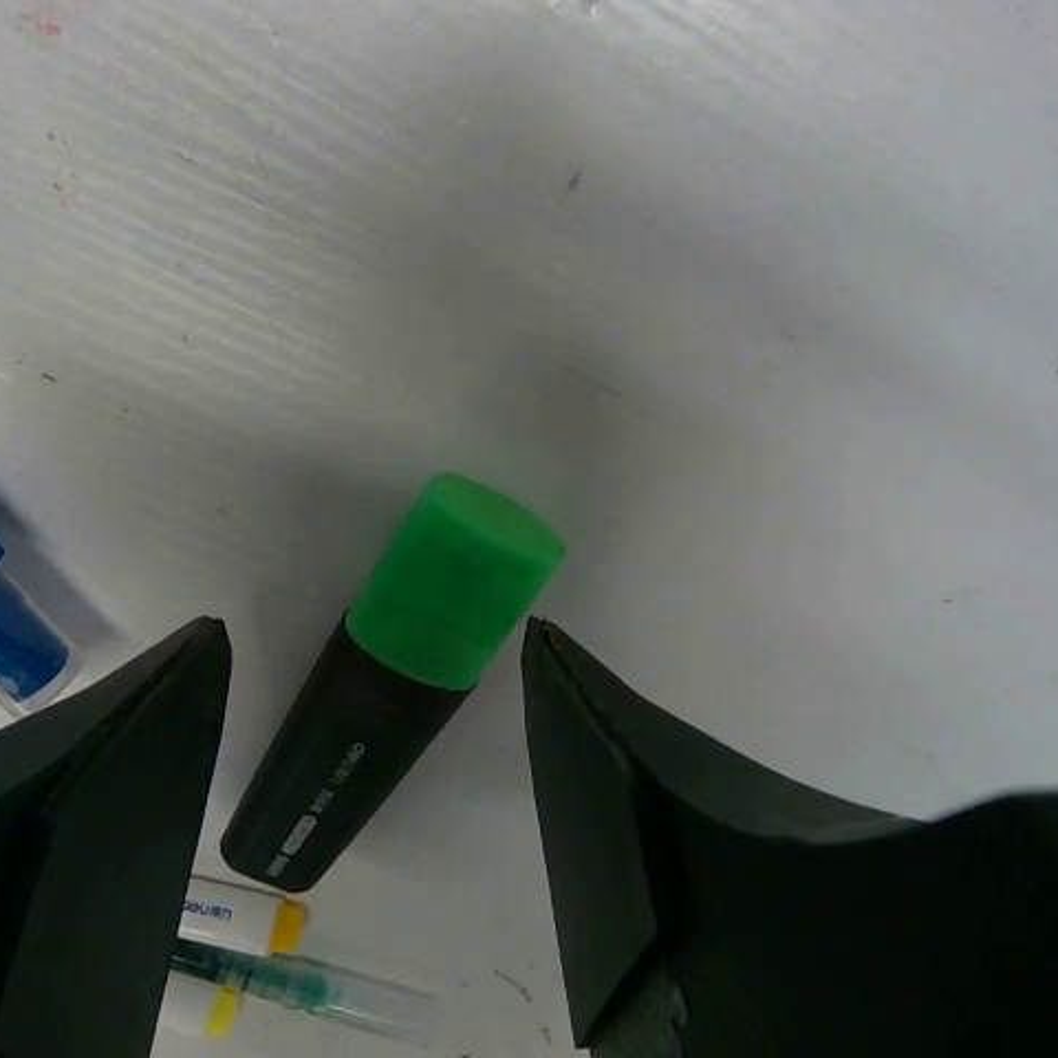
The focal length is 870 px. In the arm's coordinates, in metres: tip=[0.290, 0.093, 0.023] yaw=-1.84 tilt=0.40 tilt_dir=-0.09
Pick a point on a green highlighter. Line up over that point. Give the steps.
Green highlighter: pixel (470, 556)
Where the gripper would land: (375, 634)
Error right in the picture ≈ 0.016 m
Error up in the picture ≈ 0.016 m
Picture right, in the arm's axes = (cos(yaw), sin(yaw)) = (cos(-1.84), sin(-1.84)) = (-0.266, -0.964)
Picture up, in the arm's axes = (-sin(yaw), cos(yaw)) = (0.964, -0.266)
Move = error right * picture right + error up * picture up = 0.016 * (-0.266, -0.964) + 0.016 * (0.964, -0.266) = (0.011, -0.020) m
Goal = tip + move = (0.290, 0.093) + (0.011, -0.020) = (0.301, 0.073) m
Length of the move = sqrt(0.011^2 + (-0.020)^2) = 0.023 m
Lined up before moving (within 0.02 m)? 0.023 >= 0.02, so no
